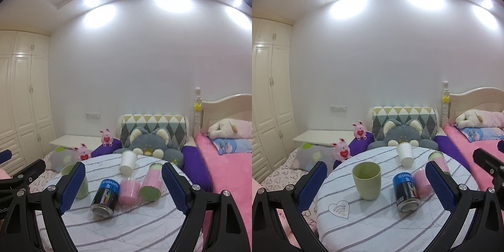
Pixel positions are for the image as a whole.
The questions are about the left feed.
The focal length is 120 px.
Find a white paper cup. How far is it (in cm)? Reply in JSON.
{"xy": [128, 164], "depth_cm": 44.9}
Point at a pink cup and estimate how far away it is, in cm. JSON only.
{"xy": [129, 191], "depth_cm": 30.8}
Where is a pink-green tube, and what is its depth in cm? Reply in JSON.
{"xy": [152, 184], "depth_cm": 31.0}
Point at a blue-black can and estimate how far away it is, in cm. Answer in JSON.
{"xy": [105, 197], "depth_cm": 28.4}
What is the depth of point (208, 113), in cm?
102.1
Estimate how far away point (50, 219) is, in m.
0.044
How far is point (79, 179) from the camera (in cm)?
9.9
